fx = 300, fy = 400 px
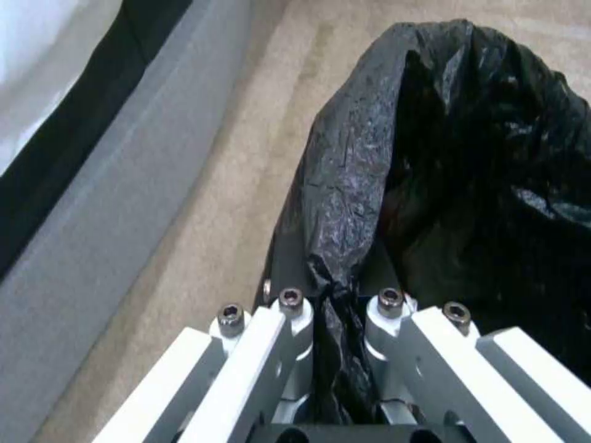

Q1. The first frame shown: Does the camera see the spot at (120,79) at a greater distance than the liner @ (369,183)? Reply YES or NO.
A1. YES

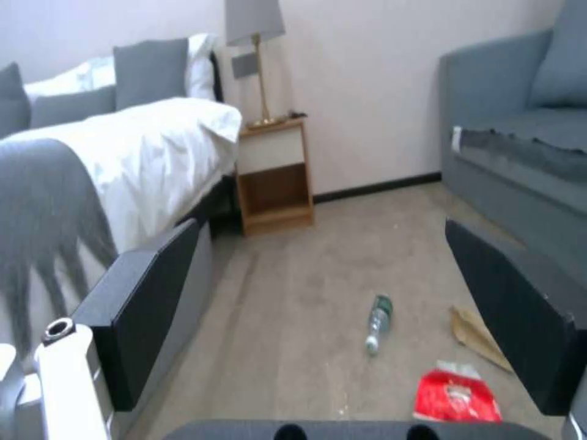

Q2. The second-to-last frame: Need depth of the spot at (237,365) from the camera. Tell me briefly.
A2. That's 2.9 inches.

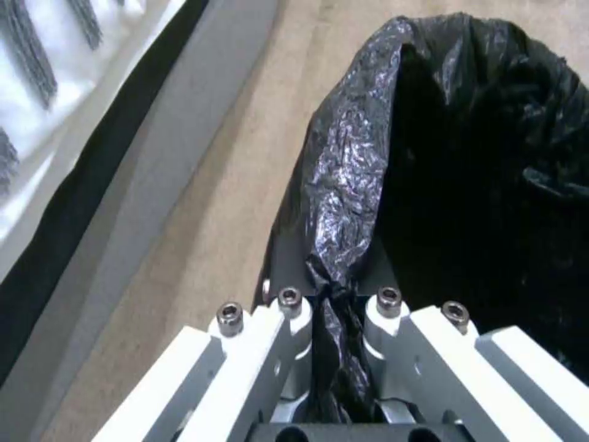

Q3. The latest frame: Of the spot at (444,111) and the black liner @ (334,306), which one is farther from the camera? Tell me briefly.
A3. My answer is the spot at (444,111).

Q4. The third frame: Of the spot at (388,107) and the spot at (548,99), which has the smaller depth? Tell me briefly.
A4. Closer: the spot at (388,107)

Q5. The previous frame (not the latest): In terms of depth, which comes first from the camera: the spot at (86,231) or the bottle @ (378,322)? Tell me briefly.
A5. The spot at (86,231) is the nearer one.

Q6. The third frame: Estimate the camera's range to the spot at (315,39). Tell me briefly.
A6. Roughly 32.3 inches from the viewpoint.

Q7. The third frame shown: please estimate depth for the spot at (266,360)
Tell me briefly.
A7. The camera is 2.9 inches from the spot at (266,360).

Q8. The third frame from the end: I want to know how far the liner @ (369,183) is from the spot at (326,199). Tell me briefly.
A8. Roughly 0.7 inches in a straight line.

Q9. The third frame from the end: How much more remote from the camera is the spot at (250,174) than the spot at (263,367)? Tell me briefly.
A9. Depth difference is 21.4 inches.

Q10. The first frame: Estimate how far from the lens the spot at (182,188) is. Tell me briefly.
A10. I'd estimate 22.5 inches.

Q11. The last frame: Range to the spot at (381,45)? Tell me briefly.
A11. It's about 4.9 inches away.

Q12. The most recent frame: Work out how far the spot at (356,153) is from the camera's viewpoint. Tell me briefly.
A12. I'd estimate 4.2 inches.

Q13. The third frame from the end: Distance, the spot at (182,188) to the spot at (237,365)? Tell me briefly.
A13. Approximately 21.4 inches.

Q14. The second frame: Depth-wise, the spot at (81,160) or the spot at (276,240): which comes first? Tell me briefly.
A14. The spot at (81,160) is closest.

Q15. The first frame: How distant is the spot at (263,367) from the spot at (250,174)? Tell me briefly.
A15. Around 22.0 inches.

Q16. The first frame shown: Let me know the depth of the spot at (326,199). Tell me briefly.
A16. 4.2 inches.

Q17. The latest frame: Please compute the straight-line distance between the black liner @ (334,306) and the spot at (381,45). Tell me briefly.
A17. About 3.3 inches.

